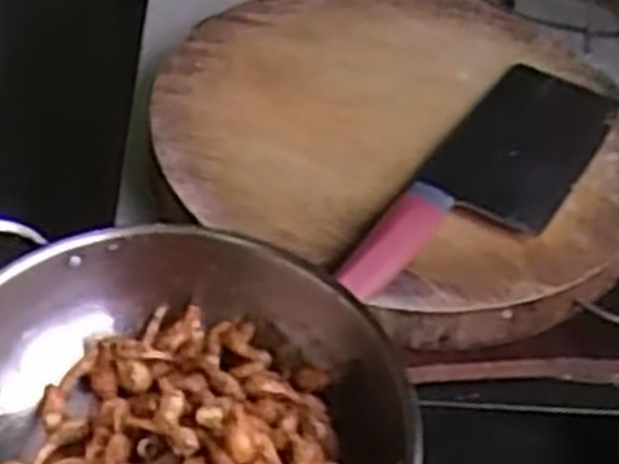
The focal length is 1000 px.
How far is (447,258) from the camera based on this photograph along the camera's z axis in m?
0.649

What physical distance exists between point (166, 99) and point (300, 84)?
0.118 meters

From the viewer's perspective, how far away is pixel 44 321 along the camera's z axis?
1.860ft

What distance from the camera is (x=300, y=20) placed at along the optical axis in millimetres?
833

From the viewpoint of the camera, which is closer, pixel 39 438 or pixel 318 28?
pixel 39 438

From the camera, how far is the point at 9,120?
4.053 ft

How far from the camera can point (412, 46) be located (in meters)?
0.827

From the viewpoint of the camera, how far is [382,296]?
0.598 meters

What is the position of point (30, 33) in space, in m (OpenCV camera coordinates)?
(-0.321, -0.230, 1.123)

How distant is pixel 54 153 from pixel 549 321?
2.678 feet

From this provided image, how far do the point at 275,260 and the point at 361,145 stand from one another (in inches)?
7.29

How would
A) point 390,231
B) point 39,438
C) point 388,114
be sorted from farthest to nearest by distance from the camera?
1. point 388,114
2. point 390,231
3. point 39,438

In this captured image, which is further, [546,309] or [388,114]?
[388,114]

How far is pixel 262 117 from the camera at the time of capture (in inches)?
29.33

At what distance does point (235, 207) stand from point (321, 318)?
0.349ft

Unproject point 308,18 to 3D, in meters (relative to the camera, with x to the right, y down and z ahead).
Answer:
(-0.001, -0.179, 0.836)

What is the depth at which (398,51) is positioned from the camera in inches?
32.32

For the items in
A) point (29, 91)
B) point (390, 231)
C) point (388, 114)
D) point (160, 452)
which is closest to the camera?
point (160, 452)

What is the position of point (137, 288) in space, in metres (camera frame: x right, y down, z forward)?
(-0.104, 0.034, 0.598)

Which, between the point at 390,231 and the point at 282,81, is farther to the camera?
the point at 282,81

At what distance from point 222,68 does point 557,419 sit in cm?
35.4

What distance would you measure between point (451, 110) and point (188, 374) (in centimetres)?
31.7

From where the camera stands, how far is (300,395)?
0.547m
